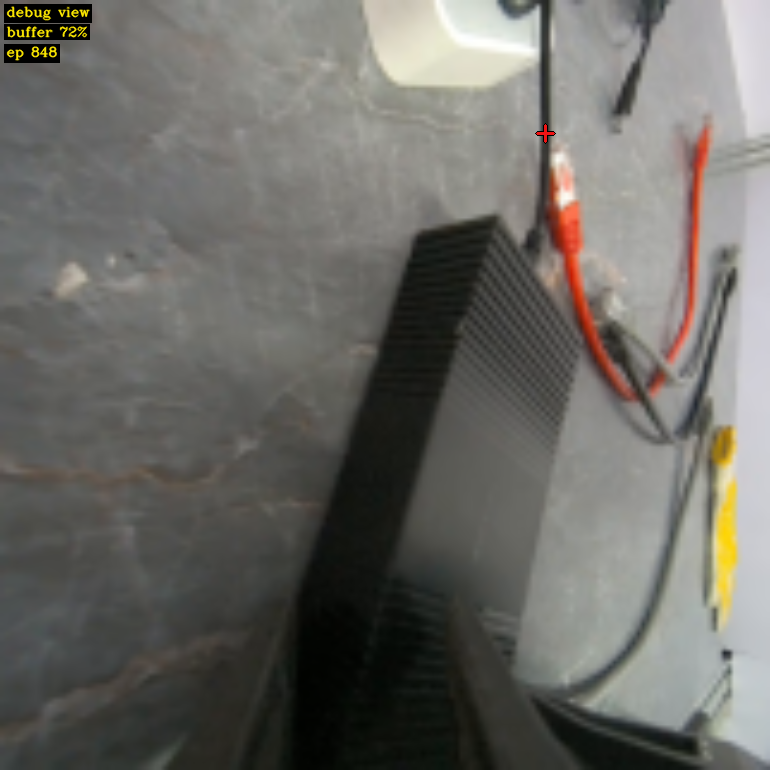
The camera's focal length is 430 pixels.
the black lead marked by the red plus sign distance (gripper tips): 7 inches
